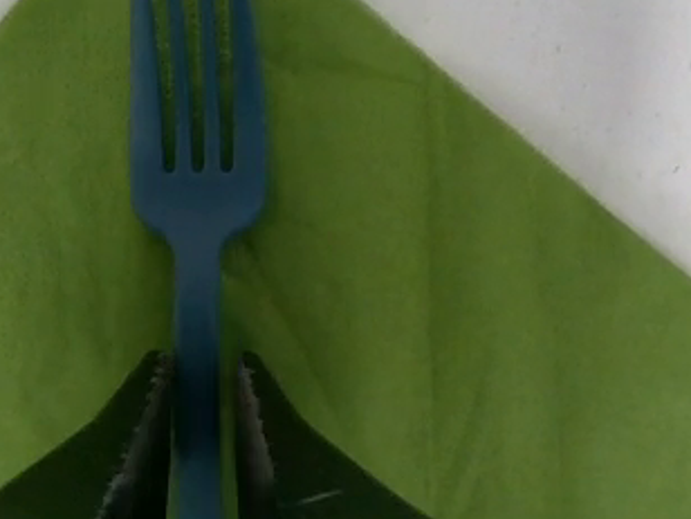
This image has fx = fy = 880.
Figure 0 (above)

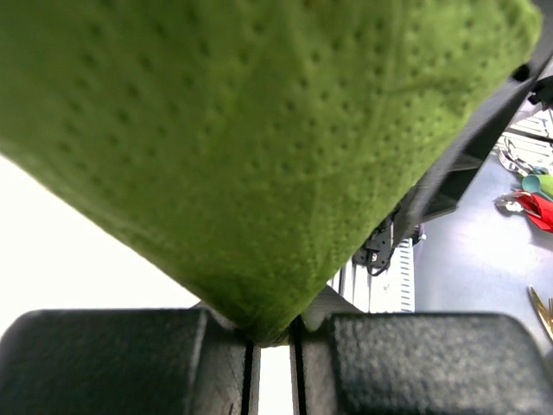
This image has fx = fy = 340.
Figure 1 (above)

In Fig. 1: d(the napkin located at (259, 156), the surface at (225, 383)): 34 mm
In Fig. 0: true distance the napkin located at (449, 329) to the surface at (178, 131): 55 mm
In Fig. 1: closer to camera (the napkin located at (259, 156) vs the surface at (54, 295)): the napkin located at (259, 156)
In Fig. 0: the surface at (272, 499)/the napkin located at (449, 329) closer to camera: the surface at (272, 499)
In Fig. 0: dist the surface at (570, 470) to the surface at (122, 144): 93 mm
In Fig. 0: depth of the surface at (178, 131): 140 mm
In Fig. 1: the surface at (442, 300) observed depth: 613 mm
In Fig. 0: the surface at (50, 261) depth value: 145 mm
